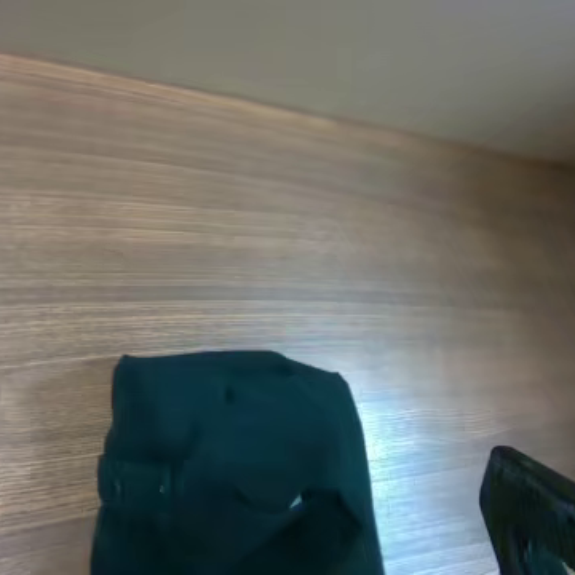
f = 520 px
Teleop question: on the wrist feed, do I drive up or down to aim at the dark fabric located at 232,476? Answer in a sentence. The gripper should go down.
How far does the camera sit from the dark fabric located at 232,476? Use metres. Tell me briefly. Approximately 0.371 m.
